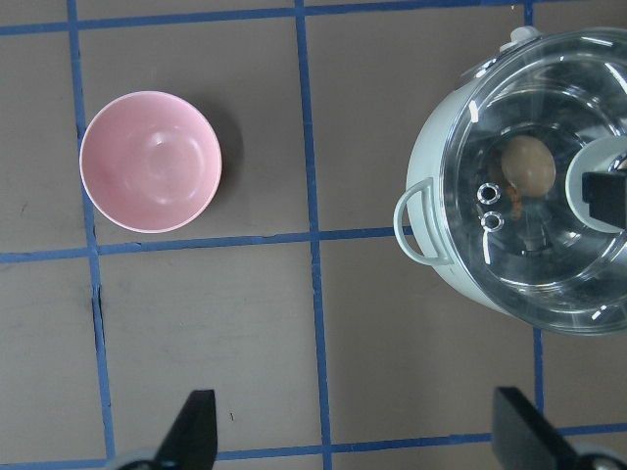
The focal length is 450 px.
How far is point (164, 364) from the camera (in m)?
0.498
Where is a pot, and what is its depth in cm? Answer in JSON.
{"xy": [512, 200], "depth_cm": 42.8}
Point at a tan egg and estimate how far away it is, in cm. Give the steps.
Location: (527, 164)
Edge pixels: (508, 142), (549, 189)
Apparent span = √((549 − 508)² + (189 − 142)²) = 62 px
True span ≈ 5.8 cm
Distance from the camera = focal length × true span ÷ apparent span = 450 × 5.8 ÷ 62 = 42.1 cm
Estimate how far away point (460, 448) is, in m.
0.506
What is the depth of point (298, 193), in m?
0.489
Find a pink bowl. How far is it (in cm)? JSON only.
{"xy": [151, 159], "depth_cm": 47.9}
